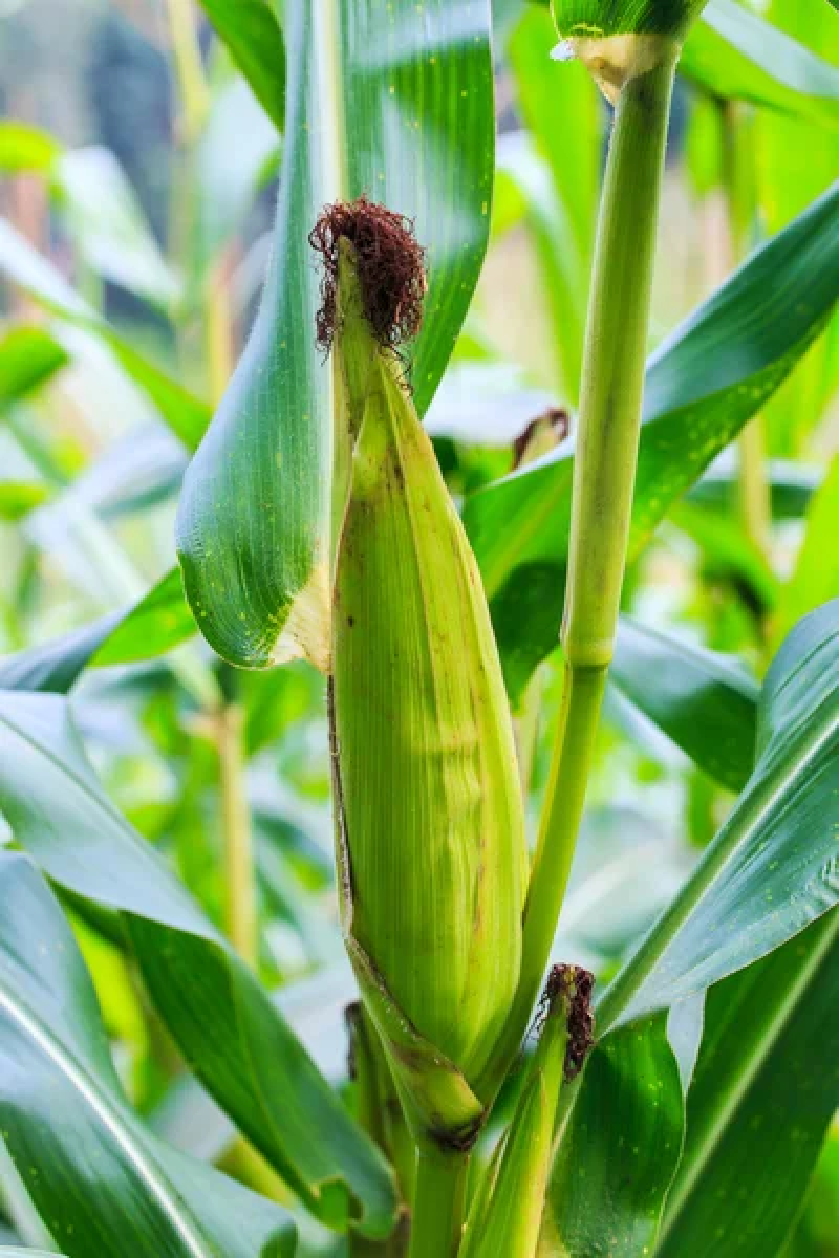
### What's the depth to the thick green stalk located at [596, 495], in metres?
0.540 m, roughly.

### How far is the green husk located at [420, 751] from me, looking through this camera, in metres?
About 0.527 m.

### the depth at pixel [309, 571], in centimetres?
I'd estimate 54.8 cm.

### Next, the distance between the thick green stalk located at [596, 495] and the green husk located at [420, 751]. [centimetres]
That's roughly 9.4 cm.

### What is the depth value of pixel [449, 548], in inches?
It's about 20.8 in away.

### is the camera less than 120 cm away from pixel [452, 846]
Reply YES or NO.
YES.

